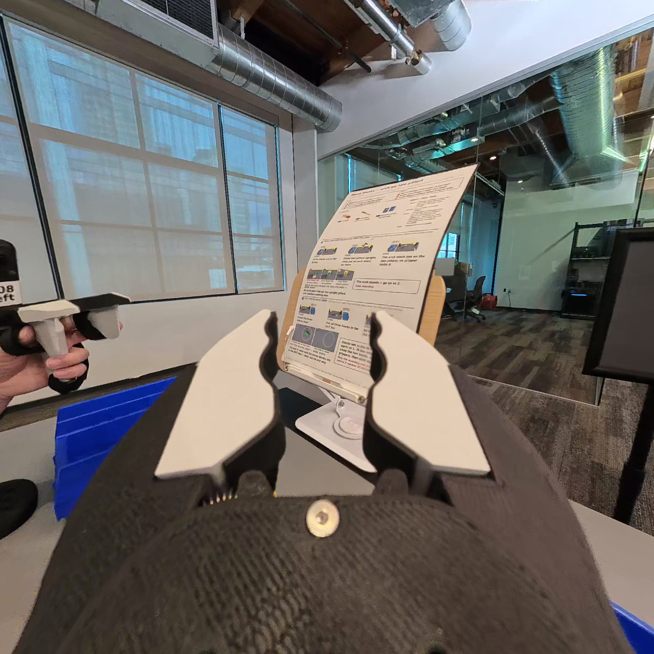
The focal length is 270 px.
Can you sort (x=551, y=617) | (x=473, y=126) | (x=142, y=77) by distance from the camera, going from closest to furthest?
(x=551, y=617)
(x=142, y=77)
(x=473, y=126)

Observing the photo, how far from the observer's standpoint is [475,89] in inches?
85.84

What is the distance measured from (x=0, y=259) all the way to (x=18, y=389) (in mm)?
156

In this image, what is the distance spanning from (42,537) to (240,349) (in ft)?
1.663

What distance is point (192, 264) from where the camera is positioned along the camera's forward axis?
2.985m

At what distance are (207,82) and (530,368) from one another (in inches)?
172.48

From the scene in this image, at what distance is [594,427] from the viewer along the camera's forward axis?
1.792 meters

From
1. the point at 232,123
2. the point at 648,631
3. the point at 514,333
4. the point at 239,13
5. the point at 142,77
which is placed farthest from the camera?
the point at 514,333

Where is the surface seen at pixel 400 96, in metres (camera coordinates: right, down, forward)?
(0.698, -2.195, 2.610)

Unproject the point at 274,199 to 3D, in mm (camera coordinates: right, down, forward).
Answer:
(-685, -1675, 3593)

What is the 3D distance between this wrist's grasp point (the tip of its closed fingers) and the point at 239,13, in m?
3.432

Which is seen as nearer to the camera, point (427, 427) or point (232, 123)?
point (427, 427)

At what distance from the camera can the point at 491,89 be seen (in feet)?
7.084

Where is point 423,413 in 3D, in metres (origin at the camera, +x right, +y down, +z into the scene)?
(0.026, 0.024, 0.075)

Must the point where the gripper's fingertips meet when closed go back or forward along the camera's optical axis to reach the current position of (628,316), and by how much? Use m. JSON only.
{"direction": "forward", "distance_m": 0.414}

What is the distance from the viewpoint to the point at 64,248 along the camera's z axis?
2.268 meters

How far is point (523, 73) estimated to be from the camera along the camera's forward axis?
6.548 feet

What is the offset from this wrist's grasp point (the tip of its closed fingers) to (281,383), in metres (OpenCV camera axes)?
(-0.134, 0.174, 0.672)

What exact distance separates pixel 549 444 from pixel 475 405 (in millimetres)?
2134

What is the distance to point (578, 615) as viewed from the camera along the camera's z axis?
1.68 inches

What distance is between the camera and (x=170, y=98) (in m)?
2.649

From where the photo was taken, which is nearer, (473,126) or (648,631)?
(648,631)

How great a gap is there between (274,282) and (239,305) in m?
0.631

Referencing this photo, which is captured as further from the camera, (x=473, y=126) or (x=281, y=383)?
(x=473, y=126)

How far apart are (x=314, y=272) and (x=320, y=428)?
330 millimetres

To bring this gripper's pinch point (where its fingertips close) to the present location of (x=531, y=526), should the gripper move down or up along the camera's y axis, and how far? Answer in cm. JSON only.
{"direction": "down", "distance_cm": 4.5}

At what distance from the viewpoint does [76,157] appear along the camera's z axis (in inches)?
88.75
